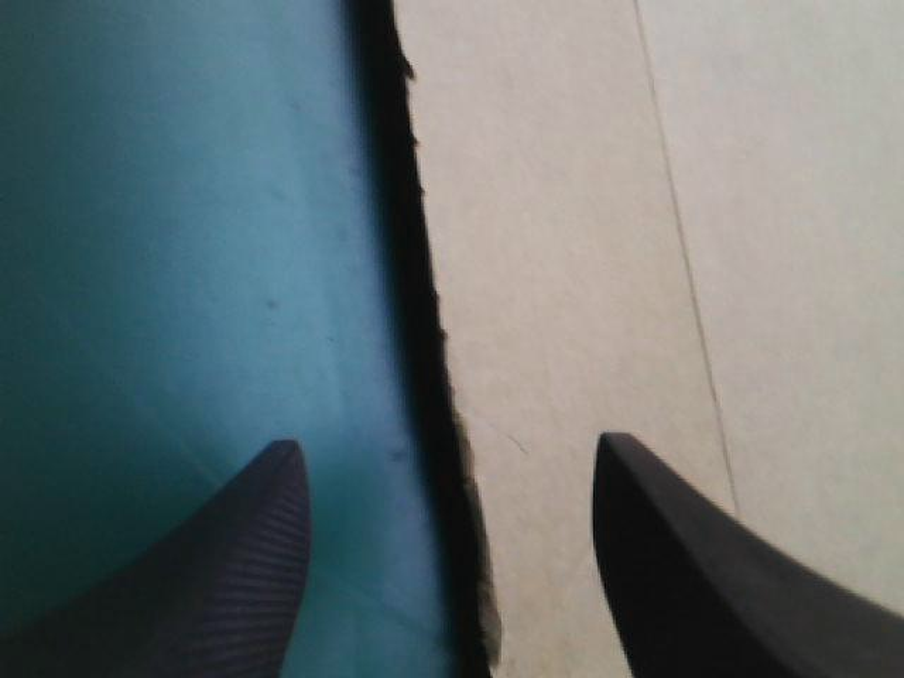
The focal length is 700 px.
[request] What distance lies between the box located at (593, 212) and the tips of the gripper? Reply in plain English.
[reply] The gap is 5 inches.
